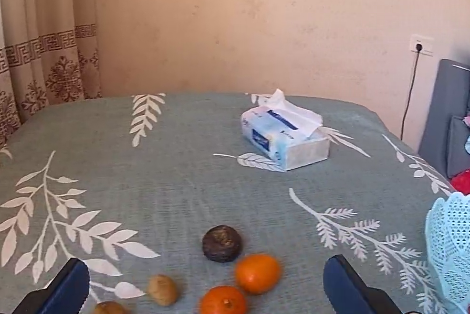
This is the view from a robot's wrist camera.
How long is it, the tissue box located at (268, 130)?
=> 15 centimetres
